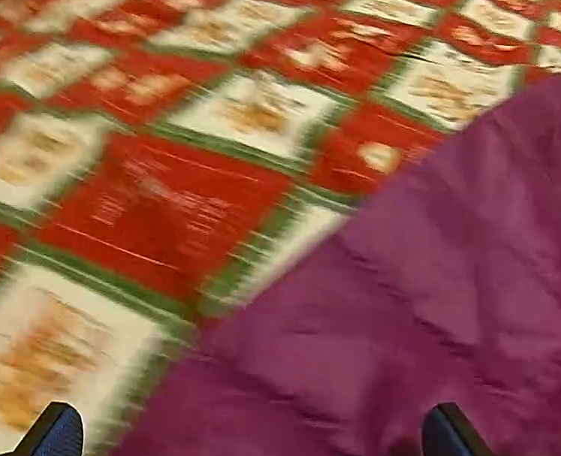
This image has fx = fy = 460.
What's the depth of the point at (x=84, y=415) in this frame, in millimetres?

Roughly 131 millimetres

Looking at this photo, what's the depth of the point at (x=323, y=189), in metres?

Roughly 0.211 metres

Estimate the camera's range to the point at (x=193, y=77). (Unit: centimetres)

Roughly 29.2 centimetres

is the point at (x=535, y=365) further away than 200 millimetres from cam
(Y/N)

N

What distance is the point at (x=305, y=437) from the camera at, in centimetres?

Roughly 11.1 centimetres

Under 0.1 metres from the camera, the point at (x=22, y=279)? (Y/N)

N

